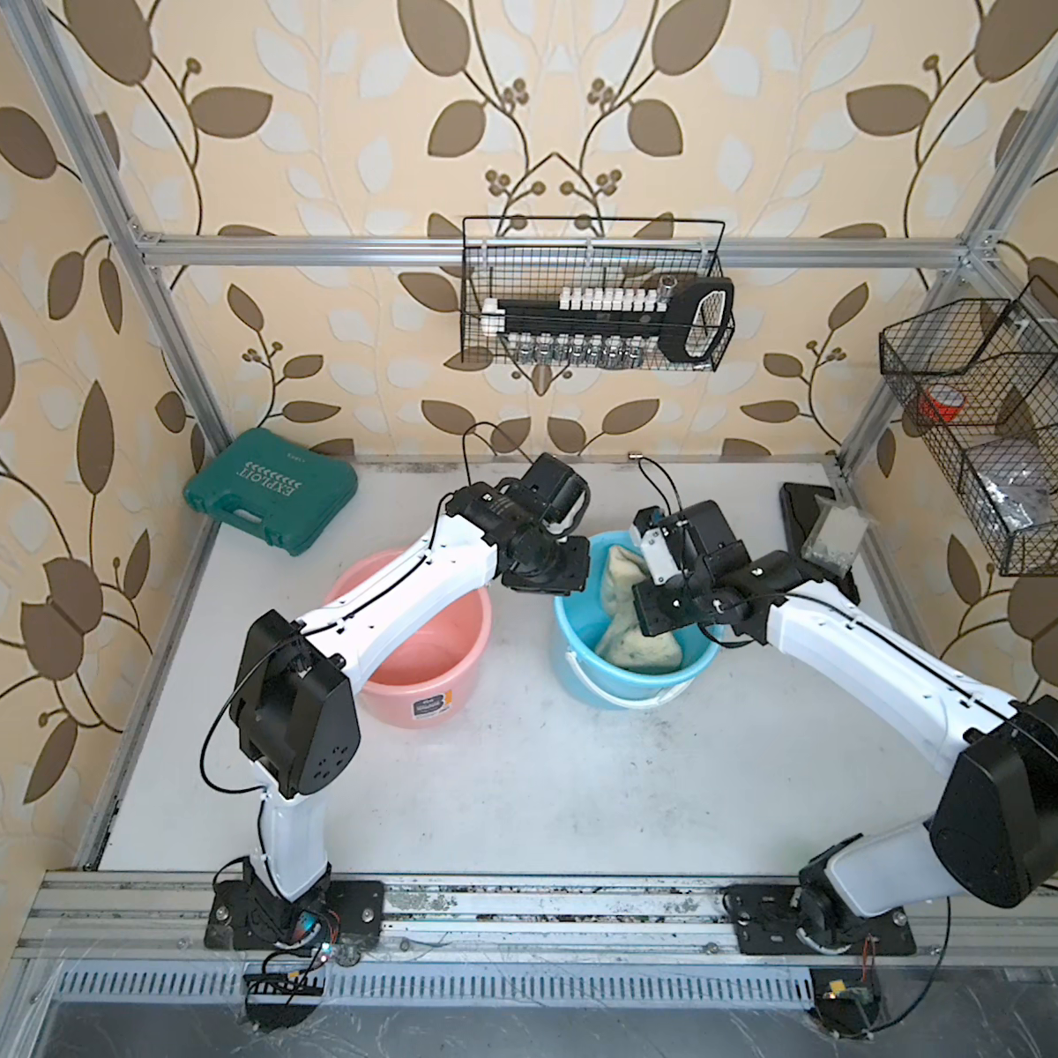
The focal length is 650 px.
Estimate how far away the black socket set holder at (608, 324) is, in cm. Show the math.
Endpoints: (608, 286), (608, 361)
Physical span ≈ 10.1 cm
Span in the image = 361 − 286 = 75 px
Distance from the camera = focal length × physical span / span in the image = 650 × 10.1 / 75 = 87.5 cm
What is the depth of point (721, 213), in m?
0.905
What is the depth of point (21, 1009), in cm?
69.7
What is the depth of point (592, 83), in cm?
79.0
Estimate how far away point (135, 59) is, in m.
0.776
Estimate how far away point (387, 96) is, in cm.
80.1
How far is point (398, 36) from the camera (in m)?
0.755
